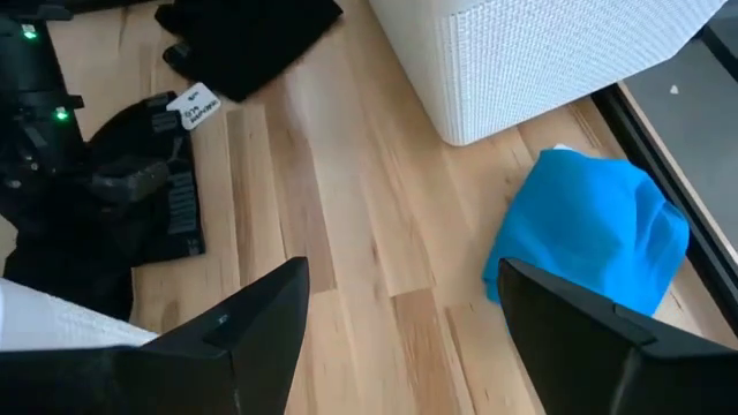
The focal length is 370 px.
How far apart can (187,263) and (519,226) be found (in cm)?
31.6

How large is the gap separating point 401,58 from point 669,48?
10.32 inches

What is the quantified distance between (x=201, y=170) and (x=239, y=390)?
15.25 inches

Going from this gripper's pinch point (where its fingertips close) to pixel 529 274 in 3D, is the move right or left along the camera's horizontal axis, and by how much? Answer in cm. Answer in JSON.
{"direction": "right", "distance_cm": 2.7}

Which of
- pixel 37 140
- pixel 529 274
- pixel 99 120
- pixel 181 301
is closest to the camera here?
pixel 529 274

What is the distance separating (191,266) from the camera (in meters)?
0.360

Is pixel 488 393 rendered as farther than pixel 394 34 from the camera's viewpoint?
No

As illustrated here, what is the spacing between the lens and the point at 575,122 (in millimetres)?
410

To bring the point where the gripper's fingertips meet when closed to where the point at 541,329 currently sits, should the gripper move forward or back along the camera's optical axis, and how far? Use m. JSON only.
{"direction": "back", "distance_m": 0.025}

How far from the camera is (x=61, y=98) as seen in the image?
0.936 ft

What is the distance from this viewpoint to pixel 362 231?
36.8cm

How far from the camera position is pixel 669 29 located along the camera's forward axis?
31.5 cm

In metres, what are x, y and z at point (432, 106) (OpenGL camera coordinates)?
(0.055, 0.096, -0.351)

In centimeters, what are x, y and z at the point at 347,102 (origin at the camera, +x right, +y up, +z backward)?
(-3.1, 12.4, -43.4)

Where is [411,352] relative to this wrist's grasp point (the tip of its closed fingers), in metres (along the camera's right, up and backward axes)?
(0.021, -0.106, -0.213)

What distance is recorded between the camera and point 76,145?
0.991ft

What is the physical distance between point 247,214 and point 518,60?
284mm

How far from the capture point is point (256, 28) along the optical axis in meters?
0.475

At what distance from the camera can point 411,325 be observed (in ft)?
1.086

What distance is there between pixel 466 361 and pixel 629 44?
30.5 cm

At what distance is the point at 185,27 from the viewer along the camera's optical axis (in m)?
0.481

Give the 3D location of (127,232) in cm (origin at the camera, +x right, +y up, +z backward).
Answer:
(-23.4, -2.2, -35.1)

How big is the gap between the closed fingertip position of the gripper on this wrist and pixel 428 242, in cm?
25.6

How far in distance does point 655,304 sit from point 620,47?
8.82 inches

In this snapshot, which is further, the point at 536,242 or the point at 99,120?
the point at 99,120

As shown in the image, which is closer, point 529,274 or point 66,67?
point 529,274

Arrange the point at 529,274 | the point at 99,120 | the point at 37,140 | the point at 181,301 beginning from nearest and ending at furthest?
the point at 529,274 < the point at 37,140 < the point at 181,301 < the point at 99,120
